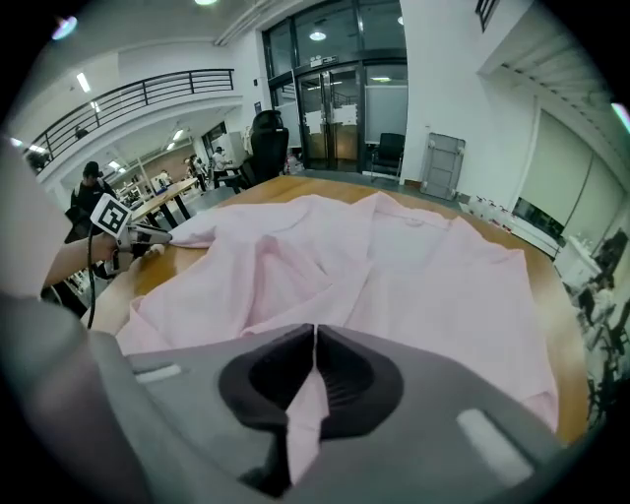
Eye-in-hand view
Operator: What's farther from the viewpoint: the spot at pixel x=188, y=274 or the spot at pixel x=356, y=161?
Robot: the spot at pixel x=356, y=161
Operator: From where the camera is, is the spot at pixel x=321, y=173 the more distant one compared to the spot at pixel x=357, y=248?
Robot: yes
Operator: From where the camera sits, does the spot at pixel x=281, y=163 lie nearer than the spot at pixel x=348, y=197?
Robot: no
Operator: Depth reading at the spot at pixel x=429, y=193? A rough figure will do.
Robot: 8 feet
